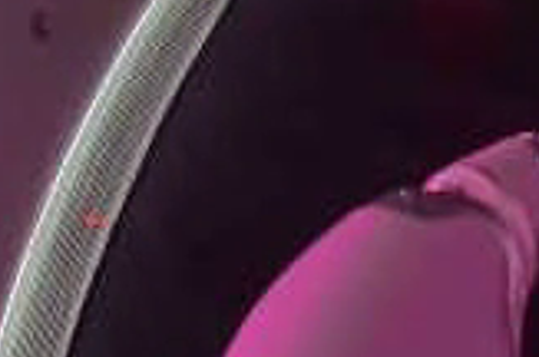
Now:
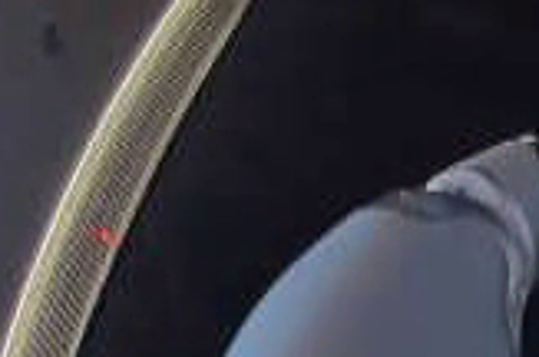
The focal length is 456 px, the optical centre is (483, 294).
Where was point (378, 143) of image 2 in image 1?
[370, 118]
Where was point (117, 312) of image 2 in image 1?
[111, 298]
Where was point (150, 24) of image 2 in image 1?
[139, 9]
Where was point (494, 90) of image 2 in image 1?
[485, 63]
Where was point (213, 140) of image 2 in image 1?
[204, 122]
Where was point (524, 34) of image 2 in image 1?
[514, 7]
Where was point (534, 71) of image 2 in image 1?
[524, 42]
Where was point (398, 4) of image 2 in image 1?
out of view
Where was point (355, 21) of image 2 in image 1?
out of view
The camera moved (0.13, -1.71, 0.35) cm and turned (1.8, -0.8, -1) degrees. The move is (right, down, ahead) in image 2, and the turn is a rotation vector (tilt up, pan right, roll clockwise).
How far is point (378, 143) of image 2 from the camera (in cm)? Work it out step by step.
In image 1: (370, 118)
Lens distortion: too large to triangulate
Depth by eye ≈ 89.2 cm
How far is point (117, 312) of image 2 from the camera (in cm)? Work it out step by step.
In image 1: (111, 298)
Lens distortion: too large to triangulate
Depth by eye ≈ 102.4 cm
